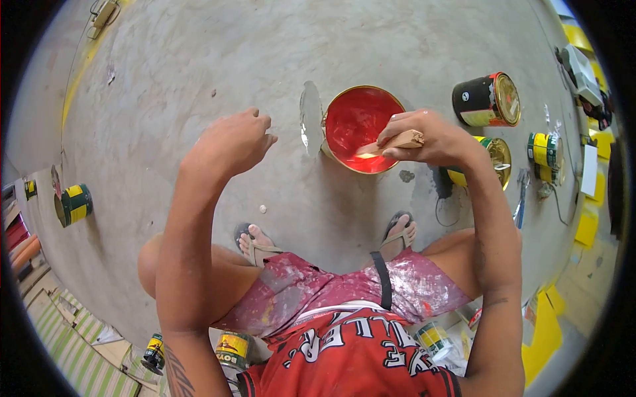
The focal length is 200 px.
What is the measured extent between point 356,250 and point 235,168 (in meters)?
0.50

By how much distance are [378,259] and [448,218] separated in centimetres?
38.7

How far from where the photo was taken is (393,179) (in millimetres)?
565

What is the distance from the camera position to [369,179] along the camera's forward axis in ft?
1.84

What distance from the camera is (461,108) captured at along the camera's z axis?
19.15 inches

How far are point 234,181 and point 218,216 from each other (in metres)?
0.12

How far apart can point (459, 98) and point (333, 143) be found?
46.0 centimetres

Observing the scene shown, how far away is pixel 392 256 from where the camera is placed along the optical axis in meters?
0.56

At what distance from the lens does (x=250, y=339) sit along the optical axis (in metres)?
0.67

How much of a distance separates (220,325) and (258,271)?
130 millimetres

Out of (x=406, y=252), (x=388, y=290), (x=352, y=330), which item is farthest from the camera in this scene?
(x=406, y=252)

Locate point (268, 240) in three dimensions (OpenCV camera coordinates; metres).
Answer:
(-0.134, 0.146, 0.563)

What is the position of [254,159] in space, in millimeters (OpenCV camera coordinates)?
(-74, -38, 241)

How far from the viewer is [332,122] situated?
43.3 centimetres

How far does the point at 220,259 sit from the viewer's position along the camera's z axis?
0.30 metres

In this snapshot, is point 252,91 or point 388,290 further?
point 252,91

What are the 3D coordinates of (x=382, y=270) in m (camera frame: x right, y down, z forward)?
(0.149, 0.179, 0.408)

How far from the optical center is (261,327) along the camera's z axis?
0.32 metres

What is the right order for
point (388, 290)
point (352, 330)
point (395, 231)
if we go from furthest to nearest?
point (395, 231)
point (388, 290)
point (352, 330)

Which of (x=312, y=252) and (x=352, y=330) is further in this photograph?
(x=312, y=252)

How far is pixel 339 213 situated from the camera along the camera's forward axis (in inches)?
22.71

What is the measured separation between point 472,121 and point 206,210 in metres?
0.73

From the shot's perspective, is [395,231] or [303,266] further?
[395,231]
